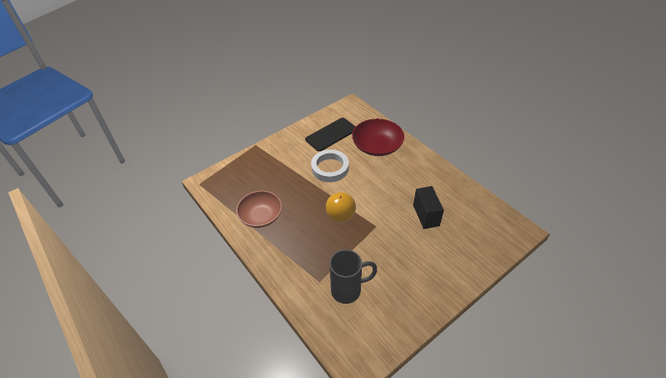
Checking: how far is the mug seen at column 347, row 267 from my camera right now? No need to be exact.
around 1.0 m

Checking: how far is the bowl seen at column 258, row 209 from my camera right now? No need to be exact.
around 1.2 m

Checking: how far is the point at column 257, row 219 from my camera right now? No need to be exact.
around 1.1 m

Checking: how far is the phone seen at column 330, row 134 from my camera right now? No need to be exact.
around 1.3 m

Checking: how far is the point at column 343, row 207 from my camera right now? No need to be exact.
around 1.1 m

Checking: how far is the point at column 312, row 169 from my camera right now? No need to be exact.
around 1.2 m

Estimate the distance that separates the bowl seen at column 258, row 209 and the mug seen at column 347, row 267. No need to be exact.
around 0.3 m

